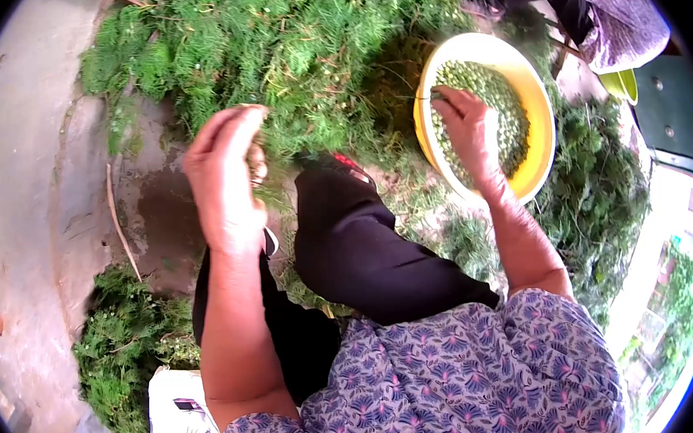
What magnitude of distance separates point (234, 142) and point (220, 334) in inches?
6.70

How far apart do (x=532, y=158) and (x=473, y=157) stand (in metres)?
0.541

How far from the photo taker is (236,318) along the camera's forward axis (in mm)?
196

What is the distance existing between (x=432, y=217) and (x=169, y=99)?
855 millimetres

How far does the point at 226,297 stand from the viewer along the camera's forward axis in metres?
0.192

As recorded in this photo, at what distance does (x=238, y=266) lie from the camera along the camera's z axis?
0.191 metres

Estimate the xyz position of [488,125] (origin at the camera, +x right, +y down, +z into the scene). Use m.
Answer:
(0.165, -0.106, 0.245)

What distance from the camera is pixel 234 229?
0.595 feet

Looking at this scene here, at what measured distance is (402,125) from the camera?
0.629 m

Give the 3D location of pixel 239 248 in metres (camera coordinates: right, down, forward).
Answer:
(-0.085, 0.025, 0.188)

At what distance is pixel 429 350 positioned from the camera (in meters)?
0.215

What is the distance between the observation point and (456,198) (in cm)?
71.9

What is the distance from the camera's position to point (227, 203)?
0.173 m

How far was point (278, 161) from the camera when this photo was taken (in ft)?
1.908

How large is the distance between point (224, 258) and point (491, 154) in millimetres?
298

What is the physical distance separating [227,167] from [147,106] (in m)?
0.710

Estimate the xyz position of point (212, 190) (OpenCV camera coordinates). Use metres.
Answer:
(-0.098, -0.020, 0.167)

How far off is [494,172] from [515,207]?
0.055 metres
